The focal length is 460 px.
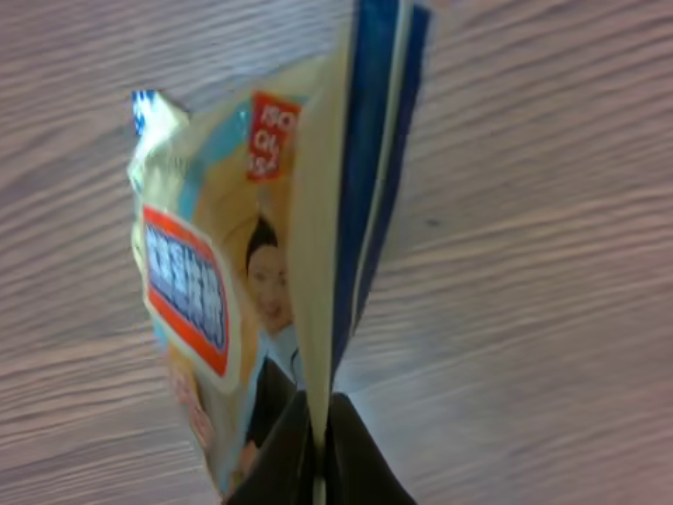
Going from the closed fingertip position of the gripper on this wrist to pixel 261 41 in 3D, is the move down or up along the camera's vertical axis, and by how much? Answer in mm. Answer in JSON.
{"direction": "up", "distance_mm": 144}

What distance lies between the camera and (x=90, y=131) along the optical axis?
23.7cm

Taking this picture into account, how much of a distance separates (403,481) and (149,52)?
1.035 ft

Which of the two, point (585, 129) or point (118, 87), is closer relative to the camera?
point (118, 87)

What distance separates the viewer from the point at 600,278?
0.954 ft

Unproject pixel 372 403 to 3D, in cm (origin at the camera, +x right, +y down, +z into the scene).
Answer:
(2.3, 9.9, 30.2)

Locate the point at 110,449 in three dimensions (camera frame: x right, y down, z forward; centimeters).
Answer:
(-15.0, 13.0, 29.4)

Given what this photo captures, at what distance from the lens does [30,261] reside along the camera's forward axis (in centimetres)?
25.3

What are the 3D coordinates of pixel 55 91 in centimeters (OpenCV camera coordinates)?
(-14.7, -8.4, 23.0)

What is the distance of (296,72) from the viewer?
0.24 m

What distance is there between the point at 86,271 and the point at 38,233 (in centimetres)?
3.3

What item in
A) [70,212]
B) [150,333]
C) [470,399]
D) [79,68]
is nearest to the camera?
[79,68]

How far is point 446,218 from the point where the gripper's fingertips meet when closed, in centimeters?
19.6

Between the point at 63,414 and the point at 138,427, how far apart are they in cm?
4.7

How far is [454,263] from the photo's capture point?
0.28m

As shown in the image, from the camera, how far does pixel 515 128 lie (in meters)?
0.26

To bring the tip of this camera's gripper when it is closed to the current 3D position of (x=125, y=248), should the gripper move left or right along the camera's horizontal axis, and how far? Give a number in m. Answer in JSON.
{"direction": "left", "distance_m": 0.118}

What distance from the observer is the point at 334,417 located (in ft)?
0.26

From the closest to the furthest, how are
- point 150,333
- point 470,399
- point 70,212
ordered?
point 70,212
point 150,333
point 470,399

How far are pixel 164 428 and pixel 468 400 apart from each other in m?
0.20

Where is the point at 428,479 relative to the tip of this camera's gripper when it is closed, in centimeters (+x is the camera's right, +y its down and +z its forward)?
(6.9, 12.6, 22.9)

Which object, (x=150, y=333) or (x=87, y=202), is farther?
(x=150, y=333)

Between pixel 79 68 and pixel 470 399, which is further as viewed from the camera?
pixel 470 399

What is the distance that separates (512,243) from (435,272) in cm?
5.0

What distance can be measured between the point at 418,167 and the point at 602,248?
0.422ft

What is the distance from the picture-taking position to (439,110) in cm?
25.2

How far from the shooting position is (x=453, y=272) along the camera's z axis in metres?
0.28
